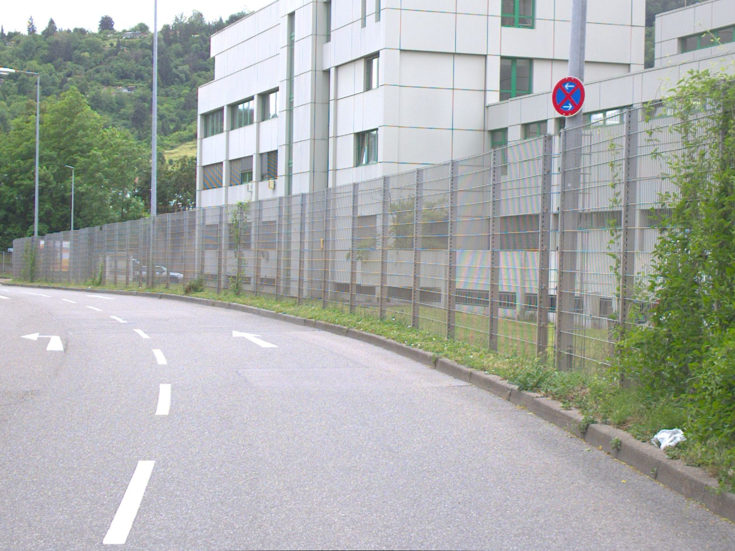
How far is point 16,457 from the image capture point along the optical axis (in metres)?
11.4

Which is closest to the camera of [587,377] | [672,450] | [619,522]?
[619,522]

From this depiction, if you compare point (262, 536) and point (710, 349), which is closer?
point (262, 536)

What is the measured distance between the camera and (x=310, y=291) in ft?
112

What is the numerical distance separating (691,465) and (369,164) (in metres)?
66.9

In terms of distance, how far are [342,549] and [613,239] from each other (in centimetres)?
708

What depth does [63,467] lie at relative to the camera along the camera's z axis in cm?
1092

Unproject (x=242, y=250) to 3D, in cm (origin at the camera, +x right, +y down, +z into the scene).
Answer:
(-338, -69, 4258)

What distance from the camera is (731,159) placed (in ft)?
35.2

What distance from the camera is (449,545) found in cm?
821

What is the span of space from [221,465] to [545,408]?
4.06 meters

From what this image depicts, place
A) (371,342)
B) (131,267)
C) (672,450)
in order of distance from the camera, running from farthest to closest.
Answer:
(131,267)
(371,342)
(672,450)

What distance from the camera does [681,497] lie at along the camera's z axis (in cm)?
985

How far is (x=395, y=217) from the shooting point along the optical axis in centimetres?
2655

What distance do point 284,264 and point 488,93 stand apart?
38.0 metres

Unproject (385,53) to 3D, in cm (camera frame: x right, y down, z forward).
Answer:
(82, -1035, 7387)

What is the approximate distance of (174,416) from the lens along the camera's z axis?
1438 centimetres

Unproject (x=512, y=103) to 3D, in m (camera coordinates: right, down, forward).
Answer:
(6.79, -8.04, 73.81)

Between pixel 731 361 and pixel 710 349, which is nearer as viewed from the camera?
pixel 731 361

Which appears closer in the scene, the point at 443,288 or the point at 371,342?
the point at 443,288

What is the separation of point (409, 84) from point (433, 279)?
161ft

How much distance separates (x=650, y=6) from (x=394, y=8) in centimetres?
1271

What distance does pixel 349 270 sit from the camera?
30.6m
